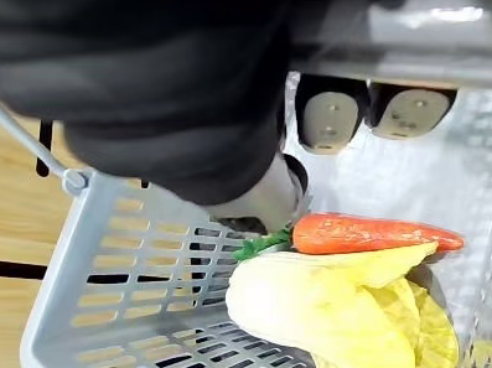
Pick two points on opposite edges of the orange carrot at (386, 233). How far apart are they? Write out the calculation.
Actual size ~ 12.9 cm
Edges: (293, 233), (455, 233)
Apparent size = 455 - 293 = 162 px
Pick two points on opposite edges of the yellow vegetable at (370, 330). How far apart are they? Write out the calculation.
Actual size ~ 14.3 cm
Edges: (261, 338), (451, 325)
Apparent size = sqrt((451 - 261)**2 + (338 - 325)**2) = 190 px
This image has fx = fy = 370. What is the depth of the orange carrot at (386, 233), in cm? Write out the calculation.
Distance = focal length * actual size / apparent size = 370 * 12.9 / 162 = 29.5 cm
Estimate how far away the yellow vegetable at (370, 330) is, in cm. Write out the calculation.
Distance = focal length * actual size / apparent size = 370 * 14.3 / 190 = 27.8 cm
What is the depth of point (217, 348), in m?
0.310
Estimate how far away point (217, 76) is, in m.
0.056
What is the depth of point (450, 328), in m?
0.283
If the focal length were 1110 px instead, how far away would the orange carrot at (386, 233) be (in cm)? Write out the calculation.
Distance = focal length * actual size / apparent size = 1110 * 12.9 / 162 = 88.4 cm
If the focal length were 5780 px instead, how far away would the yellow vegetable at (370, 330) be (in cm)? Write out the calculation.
Distance = focal length * actual size / apparent size = 5780 * 14.3 / 190 = 435.0 cm
